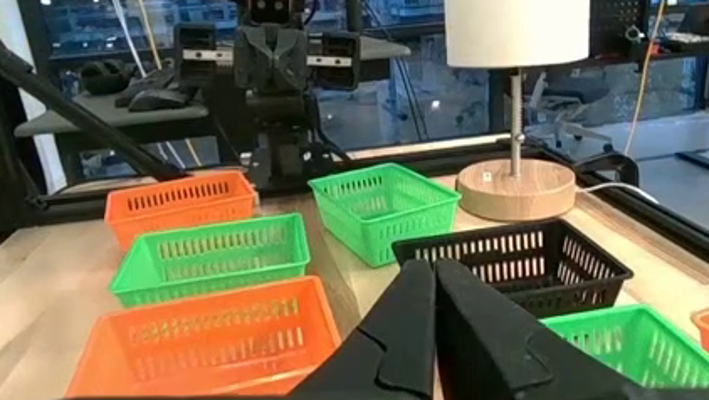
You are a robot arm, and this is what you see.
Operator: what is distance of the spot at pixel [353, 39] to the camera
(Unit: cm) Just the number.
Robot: 61.0
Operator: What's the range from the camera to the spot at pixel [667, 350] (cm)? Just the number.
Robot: 30.0
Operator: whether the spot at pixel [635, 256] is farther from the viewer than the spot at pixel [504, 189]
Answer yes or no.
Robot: No.
